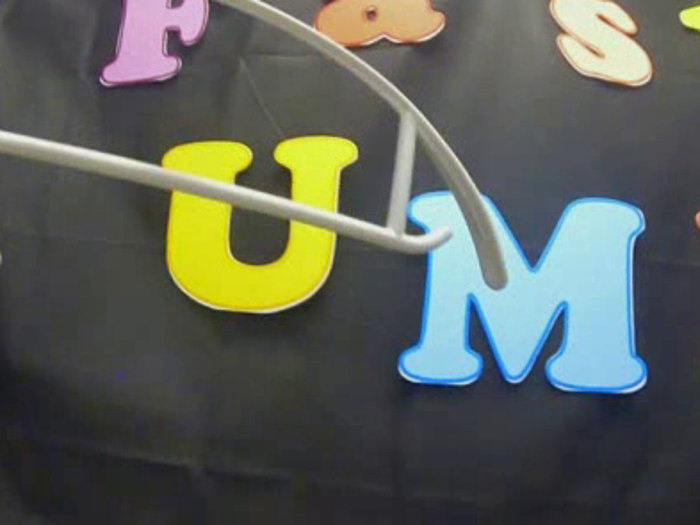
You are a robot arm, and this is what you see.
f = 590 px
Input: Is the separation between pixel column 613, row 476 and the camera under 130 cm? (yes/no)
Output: Yes.
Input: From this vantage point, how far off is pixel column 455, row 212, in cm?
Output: The camera is 81.7 cm from pixel column 455, row 212.
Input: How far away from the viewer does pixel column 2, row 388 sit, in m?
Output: Looks like 0.752 m.
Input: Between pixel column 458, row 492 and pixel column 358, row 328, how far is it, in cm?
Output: Around 28.7 cm.
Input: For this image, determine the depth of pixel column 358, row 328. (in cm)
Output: I'd estimate 76.9 cm.
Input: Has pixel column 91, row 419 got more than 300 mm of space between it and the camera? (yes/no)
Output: Yes.
